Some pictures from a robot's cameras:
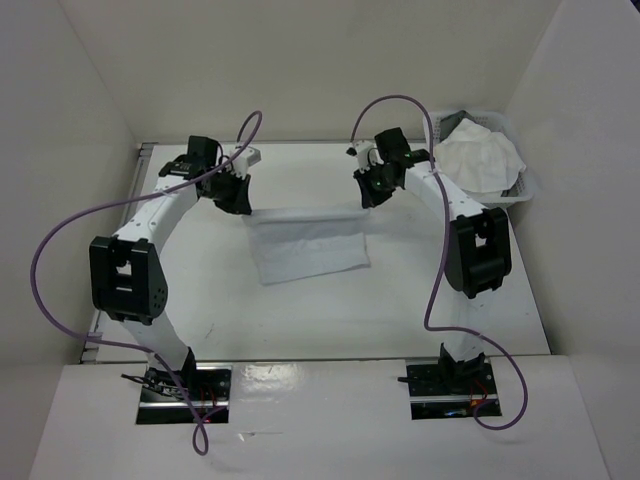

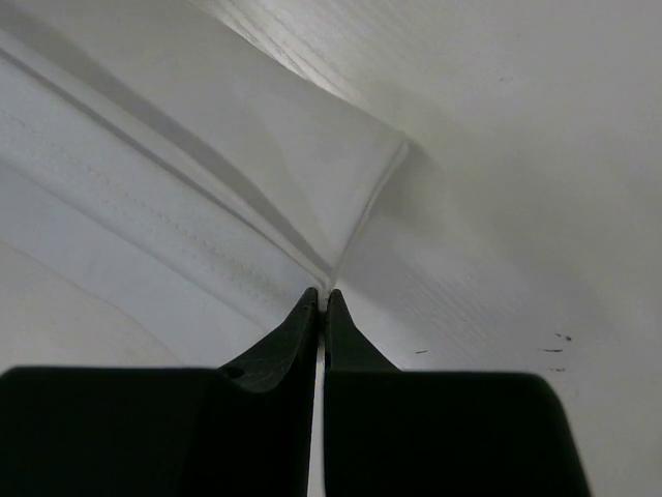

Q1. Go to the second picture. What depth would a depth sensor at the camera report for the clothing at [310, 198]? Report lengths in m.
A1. 0.232

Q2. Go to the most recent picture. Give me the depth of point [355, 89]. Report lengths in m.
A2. 0.219

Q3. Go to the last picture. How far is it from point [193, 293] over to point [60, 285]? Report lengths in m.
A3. 0.100

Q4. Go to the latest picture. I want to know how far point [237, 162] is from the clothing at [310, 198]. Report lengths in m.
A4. 0.046

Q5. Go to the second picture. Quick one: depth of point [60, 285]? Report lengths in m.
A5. 0.276

